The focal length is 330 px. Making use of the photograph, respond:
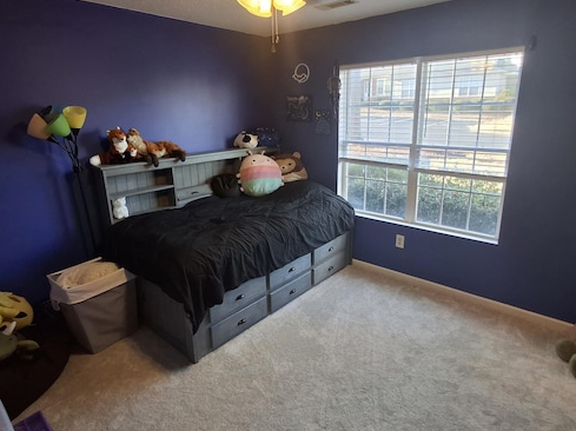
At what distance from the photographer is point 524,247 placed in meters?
2.35

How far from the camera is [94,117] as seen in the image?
2558mm

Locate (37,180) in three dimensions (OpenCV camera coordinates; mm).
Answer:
(-1728, -247, 2404)

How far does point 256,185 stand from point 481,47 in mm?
2058

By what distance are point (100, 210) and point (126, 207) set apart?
0.19 m

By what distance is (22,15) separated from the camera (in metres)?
2.15

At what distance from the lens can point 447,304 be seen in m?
2.66

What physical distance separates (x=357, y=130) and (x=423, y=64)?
81 centimetres

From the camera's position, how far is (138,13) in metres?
2.61

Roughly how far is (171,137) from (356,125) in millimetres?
1702

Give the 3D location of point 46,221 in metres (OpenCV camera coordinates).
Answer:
(-1.71, 0.04, 2.49)

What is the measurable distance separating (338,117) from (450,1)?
1.26 m

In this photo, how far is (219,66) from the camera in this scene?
10.6 feet

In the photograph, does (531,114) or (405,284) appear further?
(405,284)

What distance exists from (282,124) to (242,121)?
44cm

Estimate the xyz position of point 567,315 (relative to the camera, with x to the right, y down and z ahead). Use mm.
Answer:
(1954, 692, 2260)

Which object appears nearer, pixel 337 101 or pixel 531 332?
pixel 531 332

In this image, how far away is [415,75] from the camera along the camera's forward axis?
2633 millimetres

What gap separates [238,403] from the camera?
1.89 metres

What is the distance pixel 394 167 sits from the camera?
117 inches

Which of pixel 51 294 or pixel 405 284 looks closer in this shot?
pixel 51 294
